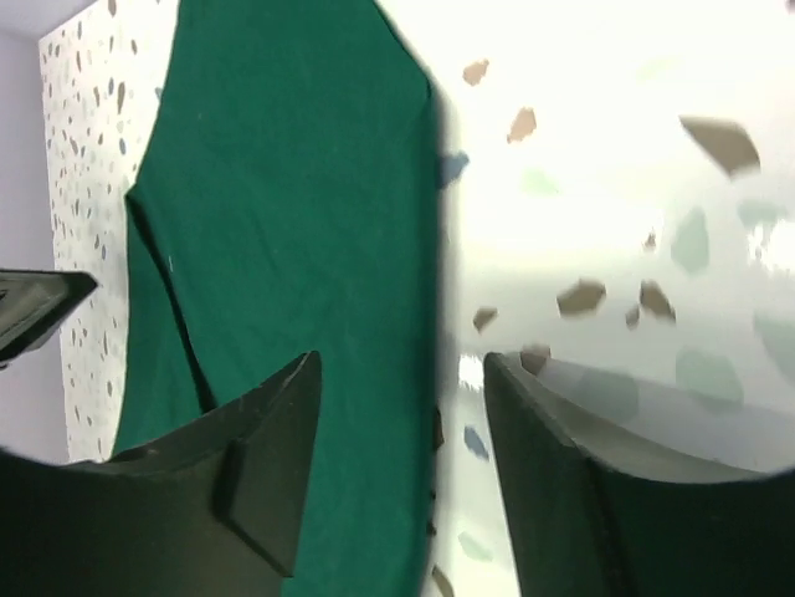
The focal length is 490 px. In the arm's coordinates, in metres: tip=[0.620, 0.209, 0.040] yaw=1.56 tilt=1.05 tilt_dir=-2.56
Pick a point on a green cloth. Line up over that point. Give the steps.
Green cloth: at (282, 224)
Going straight down, the gripper lands at: (449, 355)
Gap right in the picture ≈ -0.095 m
Gap up in the picture ≈ 0.050 m
Picture right, in the arm's axes = (cos(yaw), sin(yaw)) = (cos(1.56), sin(1.56)) = (0.011, 1.000)
Picture up, in the arm's axes = (-sin(yaw), cos(yaw)) = (-1.000, 0.011)
Move = gap right · picture right + gap up · picture up = -0.095 · (0.011, 1.000) + 0.050 · (-1.000, 0.011) = (-0.051, -0.094) m
Target = tip + move = (0.620, 0.209) + (-0.051, -0.094) = (0.569, 0.115) m
Length of the move = √((-0.051)² + (-0.094)²) = 0.107 m
Lined up before moving (within 0.02 m)? 0.107 ≥ 0.02, so no
